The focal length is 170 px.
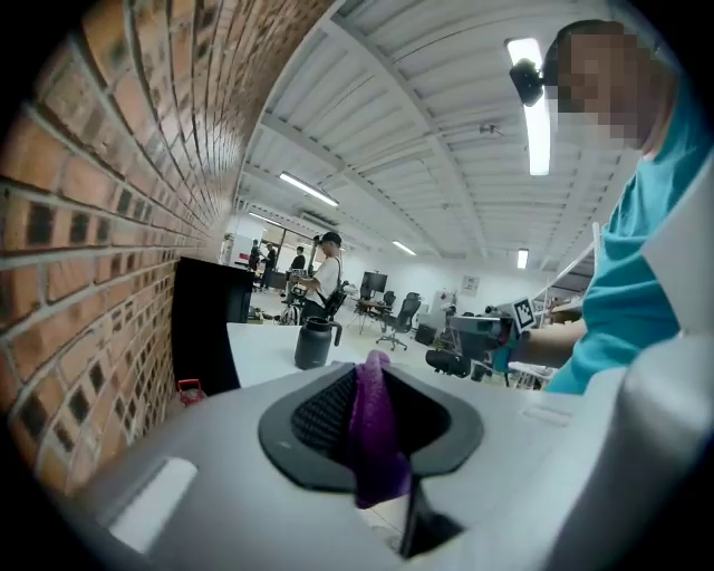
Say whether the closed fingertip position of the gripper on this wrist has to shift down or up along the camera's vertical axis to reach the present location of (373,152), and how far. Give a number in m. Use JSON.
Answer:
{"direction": "up", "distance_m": 1.923}

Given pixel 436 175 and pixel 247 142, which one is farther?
pixel 436 175

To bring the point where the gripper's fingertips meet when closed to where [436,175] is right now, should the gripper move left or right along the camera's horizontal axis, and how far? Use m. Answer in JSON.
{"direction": "right", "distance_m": 1.125}

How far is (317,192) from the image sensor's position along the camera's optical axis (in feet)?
9.202

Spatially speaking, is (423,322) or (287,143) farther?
(423,322)

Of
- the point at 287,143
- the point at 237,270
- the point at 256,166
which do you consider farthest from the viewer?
the point at 256,166

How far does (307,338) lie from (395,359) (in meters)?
2.653

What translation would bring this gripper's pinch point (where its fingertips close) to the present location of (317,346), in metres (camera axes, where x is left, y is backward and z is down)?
(0.176, -0.505, 0.192)

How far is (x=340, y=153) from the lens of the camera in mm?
2218

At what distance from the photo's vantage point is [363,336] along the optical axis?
3.770m

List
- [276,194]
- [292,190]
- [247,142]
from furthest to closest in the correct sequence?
[276,194] → [292,190] → [247,142]

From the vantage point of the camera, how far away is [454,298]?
4.657 m

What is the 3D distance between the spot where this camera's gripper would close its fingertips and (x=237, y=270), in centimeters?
95.6

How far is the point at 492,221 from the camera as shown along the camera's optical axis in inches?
107.40

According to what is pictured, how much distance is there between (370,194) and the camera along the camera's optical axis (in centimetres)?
293.7

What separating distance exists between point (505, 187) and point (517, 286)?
10.570 feet

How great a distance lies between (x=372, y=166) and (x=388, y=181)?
0.432 m

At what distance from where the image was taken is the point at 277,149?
7.516 feet

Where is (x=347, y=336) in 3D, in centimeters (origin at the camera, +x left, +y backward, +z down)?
(29.0, -350.9, 114.9)

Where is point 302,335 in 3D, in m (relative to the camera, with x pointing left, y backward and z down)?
(0.230, -0.631, 0.208)

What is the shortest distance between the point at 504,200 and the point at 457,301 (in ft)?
10.769

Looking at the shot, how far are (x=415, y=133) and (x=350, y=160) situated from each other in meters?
1.153

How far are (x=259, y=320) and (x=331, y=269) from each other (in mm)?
1553

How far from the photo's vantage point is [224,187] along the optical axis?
1379 mm

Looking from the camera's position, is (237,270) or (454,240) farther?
(454,240)

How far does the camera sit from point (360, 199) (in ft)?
11.707

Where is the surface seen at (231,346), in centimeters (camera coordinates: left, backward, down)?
(55.1, -59.0, 27.1)
